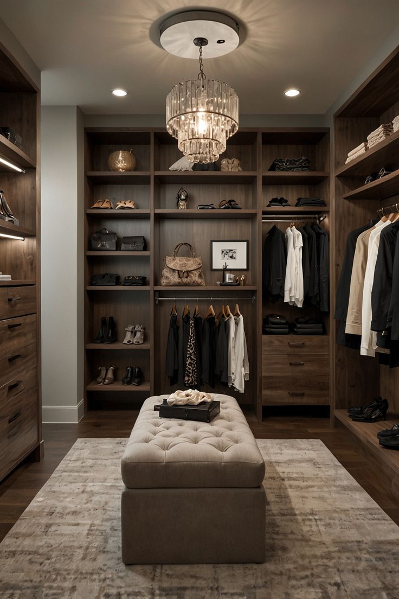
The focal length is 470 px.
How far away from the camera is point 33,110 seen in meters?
3.31

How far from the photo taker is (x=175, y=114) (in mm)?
2914

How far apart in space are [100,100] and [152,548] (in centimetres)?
364

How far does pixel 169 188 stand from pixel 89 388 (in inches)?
85.8

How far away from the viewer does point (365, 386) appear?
421cm

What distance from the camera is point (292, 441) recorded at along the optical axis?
12.3 ft

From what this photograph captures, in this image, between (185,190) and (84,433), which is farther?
(185,190)

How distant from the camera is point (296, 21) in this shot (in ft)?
9.52

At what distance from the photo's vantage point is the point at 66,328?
430 cm

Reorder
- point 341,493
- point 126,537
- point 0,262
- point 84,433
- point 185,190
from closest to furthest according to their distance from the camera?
point 126,537 → point 341,493 → point 0,262 → point 84,433 → point 185,190

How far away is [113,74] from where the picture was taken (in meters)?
3.66

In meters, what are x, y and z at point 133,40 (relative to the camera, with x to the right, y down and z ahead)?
(-0.44, -1.74, 3.13)

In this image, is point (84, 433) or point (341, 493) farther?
point (84, 433)

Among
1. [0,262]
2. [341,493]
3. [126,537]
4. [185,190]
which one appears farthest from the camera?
[185,190]

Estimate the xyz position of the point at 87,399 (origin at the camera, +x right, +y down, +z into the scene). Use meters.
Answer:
(-1.12, 1.00, 4.65)

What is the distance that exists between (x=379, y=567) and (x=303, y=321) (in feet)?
8.70

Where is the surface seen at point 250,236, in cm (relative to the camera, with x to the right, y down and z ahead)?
(53, -65, 484)

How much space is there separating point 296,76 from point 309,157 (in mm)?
1202

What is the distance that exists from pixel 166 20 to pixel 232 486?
2698 mm

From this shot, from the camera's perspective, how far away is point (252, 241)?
4758 millimetres

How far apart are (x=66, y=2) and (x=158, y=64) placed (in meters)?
0.91

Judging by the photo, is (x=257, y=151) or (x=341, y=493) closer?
(x=341, y=493)

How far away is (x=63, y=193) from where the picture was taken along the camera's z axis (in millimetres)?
4285
